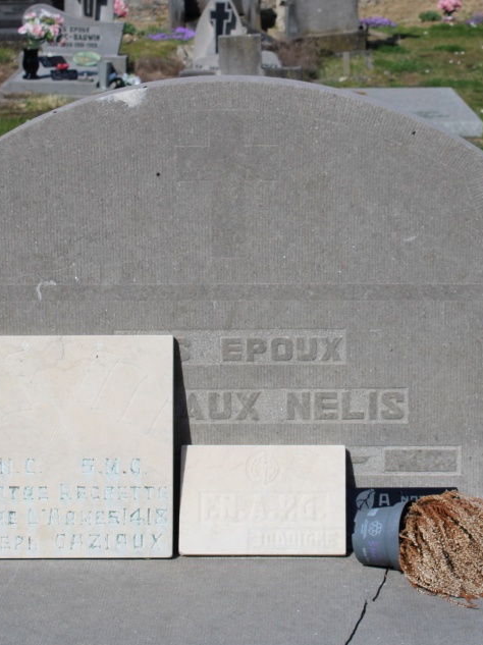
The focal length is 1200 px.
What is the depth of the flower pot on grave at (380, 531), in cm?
353.7
